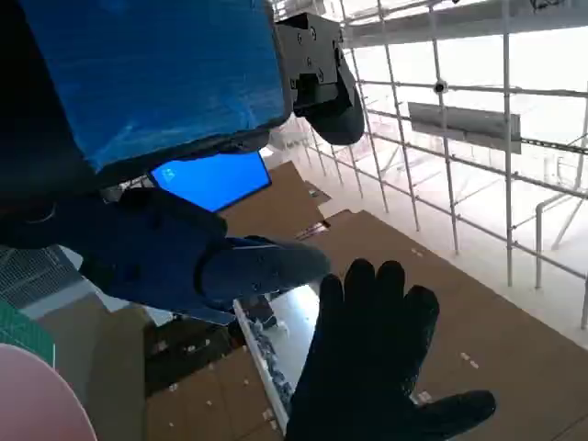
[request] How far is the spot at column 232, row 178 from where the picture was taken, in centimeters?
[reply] 109.3 centimeters
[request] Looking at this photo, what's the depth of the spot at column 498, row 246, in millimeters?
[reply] 2956 millimeters
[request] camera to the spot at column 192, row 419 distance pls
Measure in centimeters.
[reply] 213.2 centimeters
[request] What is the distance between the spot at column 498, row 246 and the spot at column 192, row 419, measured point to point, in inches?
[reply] 103.5 inches
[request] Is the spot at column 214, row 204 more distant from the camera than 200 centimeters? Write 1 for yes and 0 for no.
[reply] 0
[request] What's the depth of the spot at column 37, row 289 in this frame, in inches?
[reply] 44.6 inches
